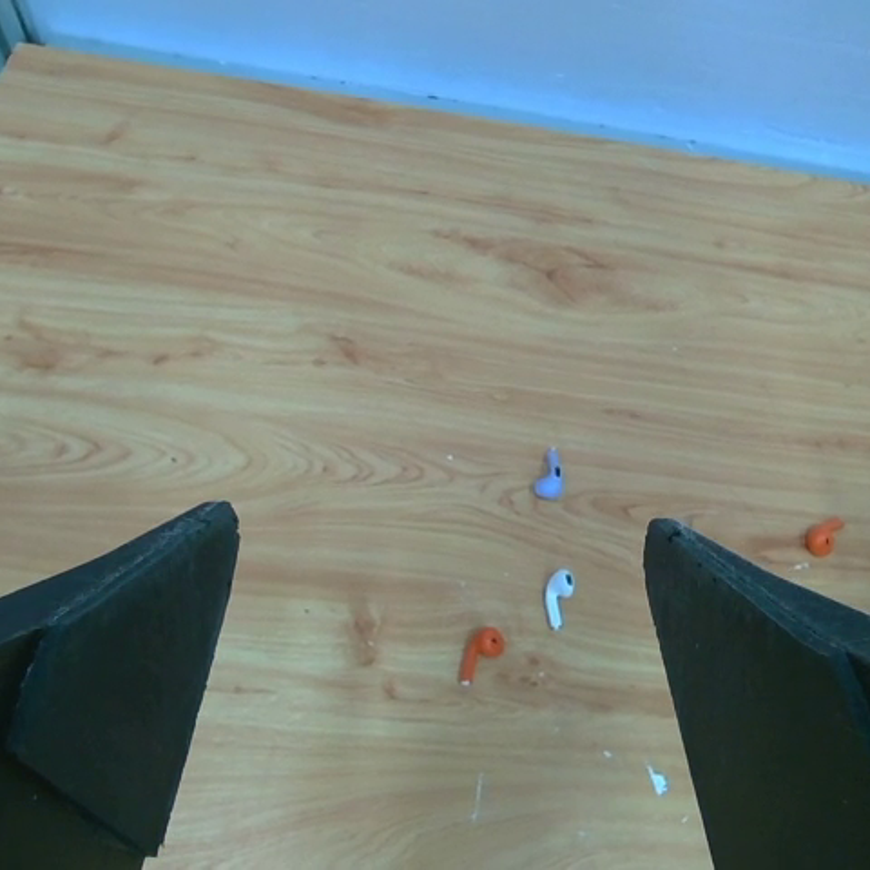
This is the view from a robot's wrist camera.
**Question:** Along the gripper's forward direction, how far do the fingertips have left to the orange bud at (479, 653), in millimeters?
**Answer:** 75

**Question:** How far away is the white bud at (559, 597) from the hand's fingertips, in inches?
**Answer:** 10.4

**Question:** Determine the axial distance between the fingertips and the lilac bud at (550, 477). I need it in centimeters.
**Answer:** 17.7

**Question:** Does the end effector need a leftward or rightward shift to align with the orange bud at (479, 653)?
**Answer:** right

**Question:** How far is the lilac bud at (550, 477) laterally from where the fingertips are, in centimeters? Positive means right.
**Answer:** 6.3

